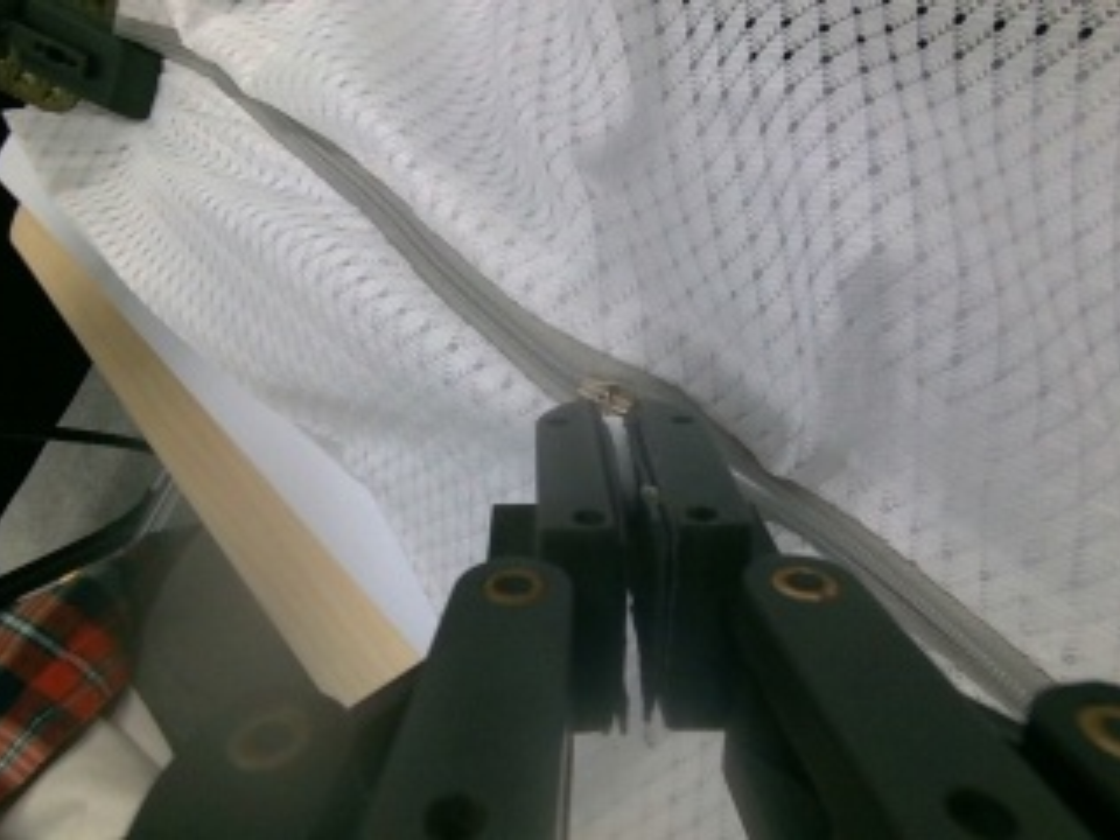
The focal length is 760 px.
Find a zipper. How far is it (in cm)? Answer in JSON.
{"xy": [572, 372], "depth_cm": 15.5}
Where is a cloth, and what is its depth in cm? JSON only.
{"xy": [26, 673], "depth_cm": 40.6}
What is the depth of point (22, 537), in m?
1.858
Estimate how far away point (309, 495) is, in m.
0.260
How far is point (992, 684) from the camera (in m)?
0.112
